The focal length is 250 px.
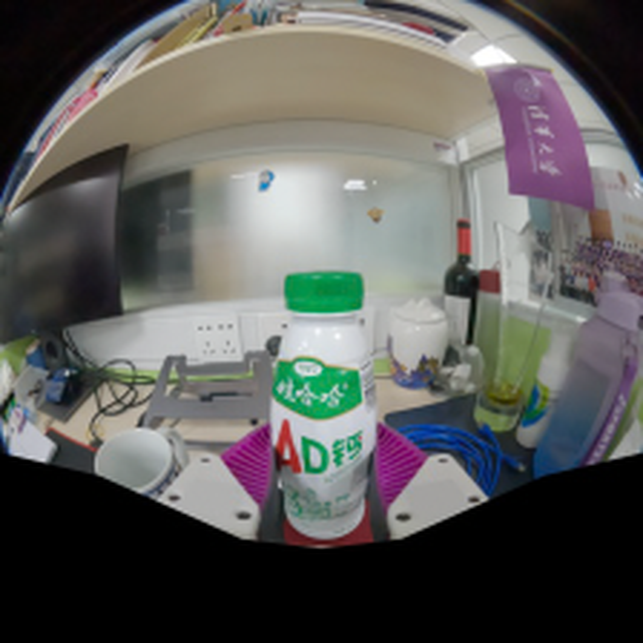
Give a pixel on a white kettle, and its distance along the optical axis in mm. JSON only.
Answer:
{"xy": [420, 340], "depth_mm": 339}

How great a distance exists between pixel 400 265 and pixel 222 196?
0.350m

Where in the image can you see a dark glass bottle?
(460, 294)

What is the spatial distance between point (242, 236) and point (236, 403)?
273 mm

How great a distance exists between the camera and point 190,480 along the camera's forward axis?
6.9 centimetres

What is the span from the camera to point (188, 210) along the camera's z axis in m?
0.370

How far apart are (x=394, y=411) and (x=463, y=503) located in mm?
299

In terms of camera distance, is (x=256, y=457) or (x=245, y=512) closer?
(x=245, y=512)

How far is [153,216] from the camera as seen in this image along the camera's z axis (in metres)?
0.357

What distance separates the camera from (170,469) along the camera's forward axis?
0.406 ft

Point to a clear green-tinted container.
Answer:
(512,374)

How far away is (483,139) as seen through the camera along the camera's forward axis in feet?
0.978

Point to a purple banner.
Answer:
(538, 130)

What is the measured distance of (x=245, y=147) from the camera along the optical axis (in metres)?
0.347

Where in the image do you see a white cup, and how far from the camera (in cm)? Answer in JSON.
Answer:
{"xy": [133, 457], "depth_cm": 13.3}

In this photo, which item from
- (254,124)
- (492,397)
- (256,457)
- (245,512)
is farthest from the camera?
(254,124)

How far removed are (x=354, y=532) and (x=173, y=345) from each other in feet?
1.363

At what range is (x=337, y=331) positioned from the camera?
9.8 centimetres

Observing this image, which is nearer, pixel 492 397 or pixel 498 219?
pixel 492 397

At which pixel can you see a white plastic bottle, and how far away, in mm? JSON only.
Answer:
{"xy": [322, 403], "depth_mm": 93}

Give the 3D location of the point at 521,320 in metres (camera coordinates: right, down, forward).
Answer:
(0.254, 0.000, 0.247)

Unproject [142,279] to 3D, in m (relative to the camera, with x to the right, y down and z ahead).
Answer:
(-0.346, -0.077, 0.382)

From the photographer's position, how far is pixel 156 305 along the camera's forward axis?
0.400 metres
